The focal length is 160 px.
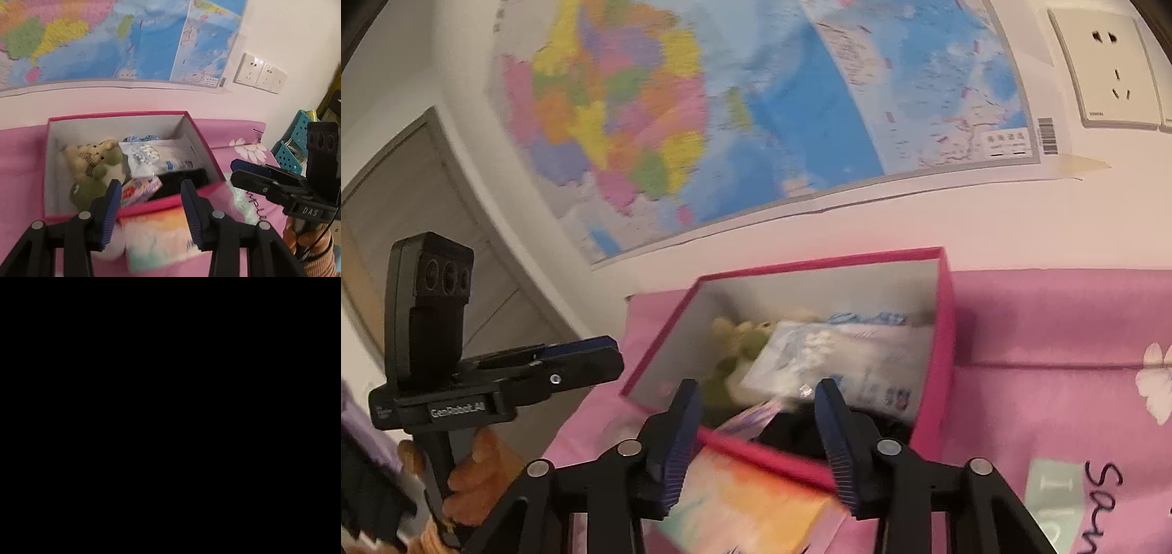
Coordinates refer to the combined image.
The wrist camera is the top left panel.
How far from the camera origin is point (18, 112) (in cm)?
23.0

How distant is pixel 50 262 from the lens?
0.042 meters

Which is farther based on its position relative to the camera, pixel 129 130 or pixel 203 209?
pixel 129 130

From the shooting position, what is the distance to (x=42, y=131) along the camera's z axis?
26.5cm

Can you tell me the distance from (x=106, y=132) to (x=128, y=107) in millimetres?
74

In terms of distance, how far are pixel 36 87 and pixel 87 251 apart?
31.0 cm

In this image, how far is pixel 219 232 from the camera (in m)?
0.064

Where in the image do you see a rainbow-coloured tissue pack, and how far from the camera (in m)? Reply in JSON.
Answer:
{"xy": [157, 239], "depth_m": 0.193}

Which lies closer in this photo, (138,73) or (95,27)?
(95,27)

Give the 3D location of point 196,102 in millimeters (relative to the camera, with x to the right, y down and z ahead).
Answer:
(66, -90, 398)

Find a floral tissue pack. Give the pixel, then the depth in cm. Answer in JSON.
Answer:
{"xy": [138, 191], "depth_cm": 23.0}

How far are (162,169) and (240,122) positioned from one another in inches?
13.89

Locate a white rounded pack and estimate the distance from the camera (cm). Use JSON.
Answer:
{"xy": [109, 250], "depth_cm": 14.7}

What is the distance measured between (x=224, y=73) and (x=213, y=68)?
0.126 feet

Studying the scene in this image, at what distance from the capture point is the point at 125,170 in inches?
10.27

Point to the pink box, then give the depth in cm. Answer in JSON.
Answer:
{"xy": [165, 202], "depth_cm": 20.9}

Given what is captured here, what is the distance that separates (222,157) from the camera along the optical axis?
42.7 cm

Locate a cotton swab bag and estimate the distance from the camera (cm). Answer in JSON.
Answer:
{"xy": [154, 157], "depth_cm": 27.9}

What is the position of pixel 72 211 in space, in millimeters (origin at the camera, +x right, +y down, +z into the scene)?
(-166, 126, 224)

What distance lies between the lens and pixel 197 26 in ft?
0.837

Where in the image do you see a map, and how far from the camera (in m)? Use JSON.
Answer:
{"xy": [104, 29], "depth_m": 0.206}

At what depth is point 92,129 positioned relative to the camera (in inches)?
11.16

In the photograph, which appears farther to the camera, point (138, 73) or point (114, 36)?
point (138, 73)
